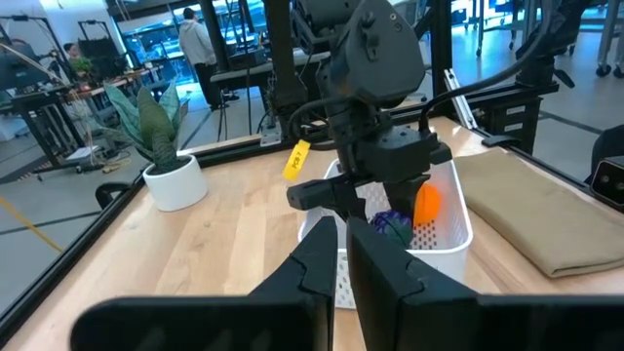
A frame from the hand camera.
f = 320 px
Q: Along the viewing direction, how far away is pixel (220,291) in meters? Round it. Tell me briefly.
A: That's 0.4 m.
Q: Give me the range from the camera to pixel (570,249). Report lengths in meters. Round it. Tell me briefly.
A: I'd say 0.3 m.
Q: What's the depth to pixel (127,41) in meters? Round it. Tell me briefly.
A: The depth is 4.1 m.
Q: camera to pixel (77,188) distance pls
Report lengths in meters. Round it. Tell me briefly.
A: Its depth is about 3.3 m.
